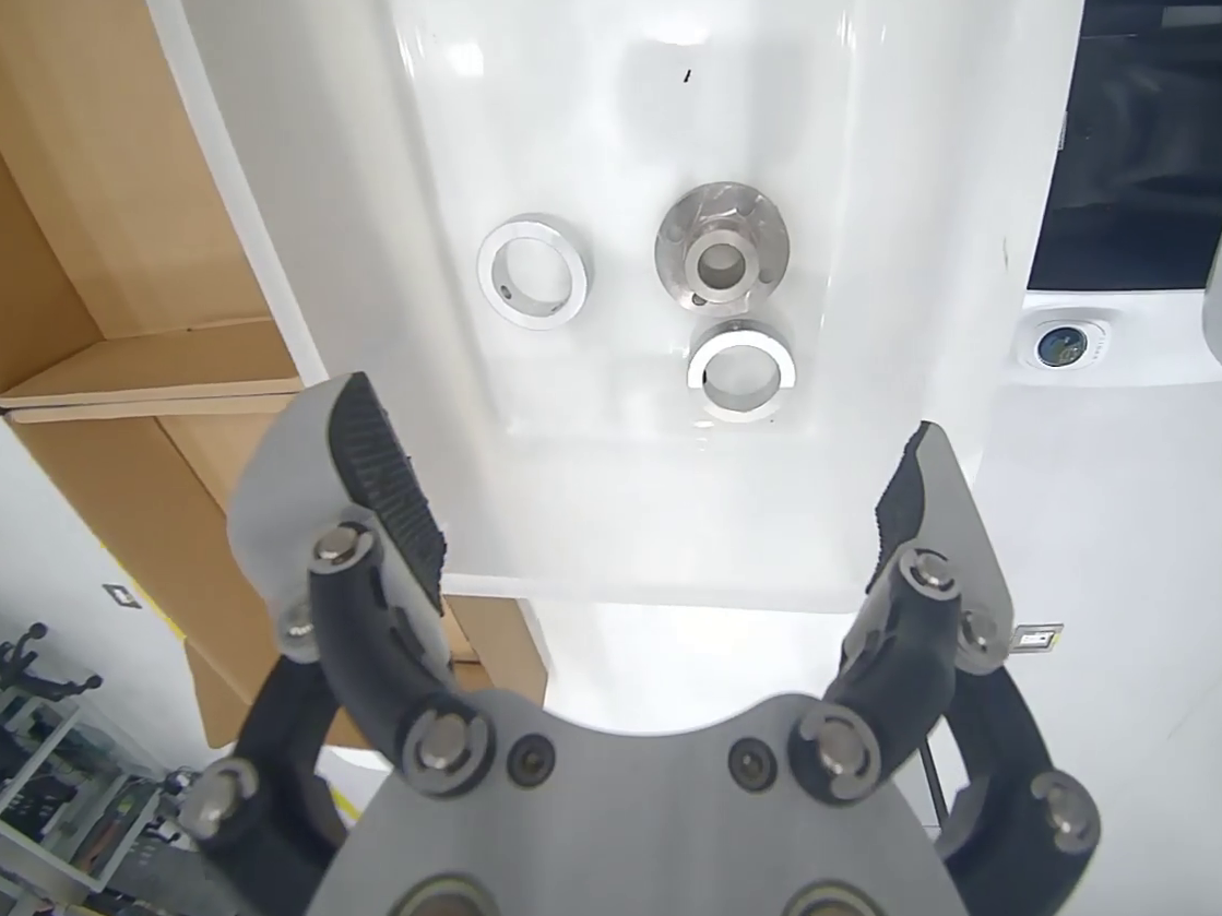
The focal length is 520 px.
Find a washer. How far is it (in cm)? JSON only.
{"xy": [491, 264], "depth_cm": 22.7}
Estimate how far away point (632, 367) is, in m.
0.262
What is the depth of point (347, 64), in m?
0.201
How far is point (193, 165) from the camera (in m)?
0.231
